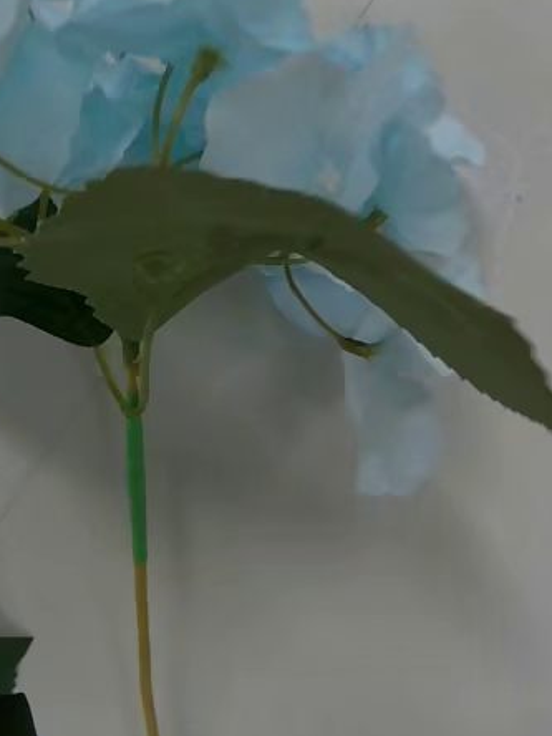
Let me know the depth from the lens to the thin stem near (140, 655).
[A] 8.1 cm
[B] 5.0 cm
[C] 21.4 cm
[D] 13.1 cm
C
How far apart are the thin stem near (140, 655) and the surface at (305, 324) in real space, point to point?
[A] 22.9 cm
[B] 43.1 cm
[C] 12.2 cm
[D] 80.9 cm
C
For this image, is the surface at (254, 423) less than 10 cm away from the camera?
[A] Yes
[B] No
B
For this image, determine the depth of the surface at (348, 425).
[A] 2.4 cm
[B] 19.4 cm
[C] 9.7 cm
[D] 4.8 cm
B
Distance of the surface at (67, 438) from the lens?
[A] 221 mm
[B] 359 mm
A
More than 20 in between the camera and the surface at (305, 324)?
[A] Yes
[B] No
B
